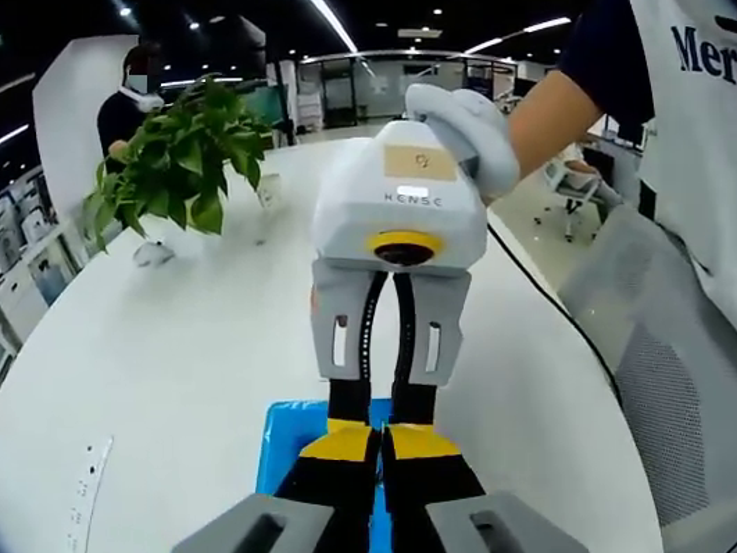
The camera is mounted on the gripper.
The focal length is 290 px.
How distant is the point at (526,493) from the point at (285,485), in mm? Answer in JSON. -> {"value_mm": 217}
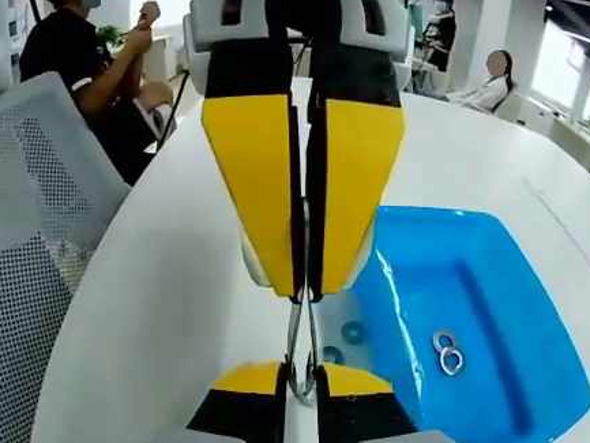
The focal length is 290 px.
How distant is the point at (498,261) from the point at (382,367), in mm? Answer in JSON. -> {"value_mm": 130}
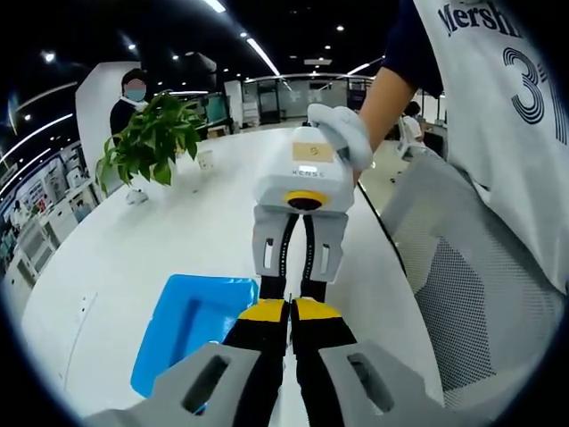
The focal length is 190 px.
How distant is the point at (158,340) from the point at (280,324), in mm? Answer in JSON. -> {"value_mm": 192}
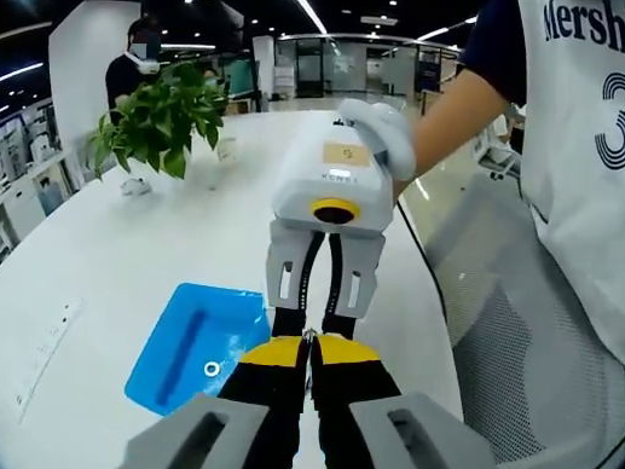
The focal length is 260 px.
How distant is the point at (356,267) from the point at (233,202), in mm? Answer in JSON. -> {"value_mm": 453}
